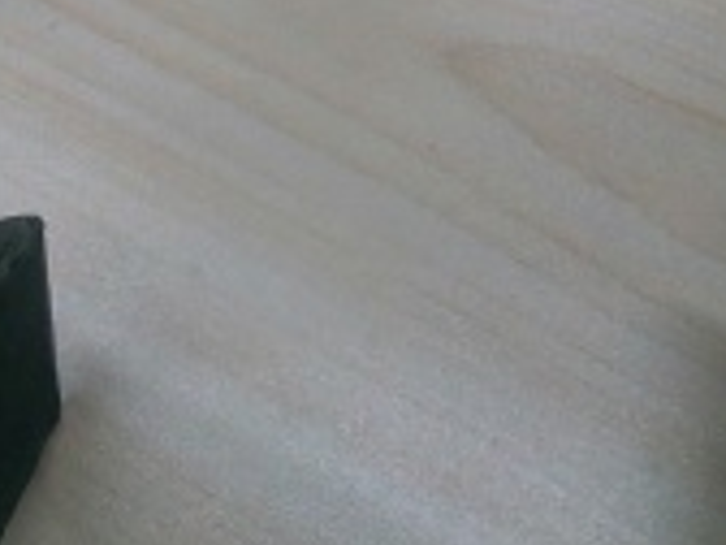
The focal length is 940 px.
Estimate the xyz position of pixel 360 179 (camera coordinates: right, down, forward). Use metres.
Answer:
(0.000, -0.012, 0.117)

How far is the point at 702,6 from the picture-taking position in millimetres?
132

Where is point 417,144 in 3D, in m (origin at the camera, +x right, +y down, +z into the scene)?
(0.007, -0.016, 0.120)

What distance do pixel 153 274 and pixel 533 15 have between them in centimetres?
6.3

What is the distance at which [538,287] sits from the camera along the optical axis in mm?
112

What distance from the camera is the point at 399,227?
115 mm

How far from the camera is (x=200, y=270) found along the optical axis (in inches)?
4.37

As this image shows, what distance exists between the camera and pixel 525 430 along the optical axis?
0.344 ft

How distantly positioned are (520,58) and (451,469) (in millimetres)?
57

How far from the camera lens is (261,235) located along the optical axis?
0.113m

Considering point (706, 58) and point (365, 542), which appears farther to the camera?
point (706, 58)

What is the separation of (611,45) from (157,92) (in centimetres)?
6.2

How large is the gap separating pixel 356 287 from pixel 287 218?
0.49 inches

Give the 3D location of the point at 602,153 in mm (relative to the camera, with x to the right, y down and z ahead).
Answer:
(30, -15, 121)

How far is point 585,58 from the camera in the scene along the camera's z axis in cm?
12.7

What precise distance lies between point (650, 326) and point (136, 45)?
7.5 centimetres

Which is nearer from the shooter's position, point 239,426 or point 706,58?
point 239,426

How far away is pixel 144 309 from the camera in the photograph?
0.109 meters

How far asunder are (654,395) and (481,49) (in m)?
0.051

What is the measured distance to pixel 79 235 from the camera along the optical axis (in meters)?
0.112

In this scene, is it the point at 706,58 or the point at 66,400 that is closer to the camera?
the point at 66,400
